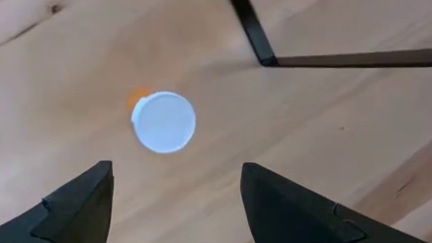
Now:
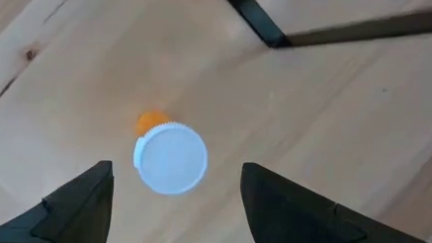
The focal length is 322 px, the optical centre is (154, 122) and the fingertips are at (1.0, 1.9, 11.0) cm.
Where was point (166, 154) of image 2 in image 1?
[161, 118]
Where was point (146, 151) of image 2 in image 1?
[145, 109]
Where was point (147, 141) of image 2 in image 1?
[147, 102]
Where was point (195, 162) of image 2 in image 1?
[184, 128]
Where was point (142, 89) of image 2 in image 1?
[144, 71]
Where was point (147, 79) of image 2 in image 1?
[151, 63]
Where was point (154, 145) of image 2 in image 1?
[152, 106]
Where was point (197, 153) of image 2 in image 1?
[187, 120]
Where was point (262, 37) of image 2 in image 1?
[257, 53]
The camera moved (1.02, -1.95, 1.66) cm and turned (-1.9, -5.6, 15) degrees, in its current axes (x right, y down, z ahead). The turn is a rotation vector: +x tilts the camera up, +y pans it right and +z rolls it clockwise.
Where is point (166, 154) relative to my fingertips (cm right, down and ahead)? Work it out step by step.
In image 1: (161, 118)
Lens distortion: small
Without the rotation = (161, 118) rotated by (1.9, 5.6, -15) degrees = (190, 102)
Parallax in y = 102 − 154 = -52 px
Pixels from centre = 102 − 122 = -20 px
Depth = (focal length × move down − pixels from centre × move ahead) ÷ parallax = (322 × (-1.95) − (-20) × 1.66) ÷ (-52) = (-627.9 − (-33.2)) ÷ (-52) = -594.7 ÷ (-52) = 11.4 cm
Right of the camera = (x − centre x) × depth ÷ focal length = (166 − 154) × 11.4 ÷ 322 = 0.4 cm
Down from the camera = (y − centre y) × depth ÷ focal length = (154 − 122) × 11.4 ÷ 322 = 1.1 cm
From the fingertips = (right, down, depth) − fingertips = (0.4, 1.1, 11.4) − (1.0, 1.9, 11.0) = (-0.6, -0.8, 0.4) cm
Between the fingers? maybe
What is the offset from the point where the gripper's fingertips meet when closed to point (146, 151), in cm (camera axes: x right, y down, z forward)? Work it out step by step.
In image 1: (145, 109)
Lens distortion: small
Without the rotation = (145, 109) rotated by (1.9, 5.6, -15) degrees = (172, 97)
Parallax in y = 97 − 151 = -54 px
Pixels from centre = 97 − 122 = -25 px
Depth = (focal length × move down − pixels from centre × move ahead) ÷ parallax = (322 × (-1.95) − (-25) × 1.66) ÷ (-54) = (-627.9 − (-41.5)) ÷ (-54) = -586.4 ÷ (-54) = 10.9 cm
Right of the camera = (x − centre x) × depth ÷ focal length = (146 − 154) × 10.9 ÷ 322 = -0.3 cm
Down from the camera = (y − centre y) × depth ÷ focal length = (151 − 122) × 10.9 ÷ 322 = 1.0 cm
From the fingertips = (right, down, depth) − fingertips = (-0.3, 1.0, 10.9) − (1.0, 1.9, 11.0) = (-1.3, -0.9, -0.1) cm
Between the fingers? yes
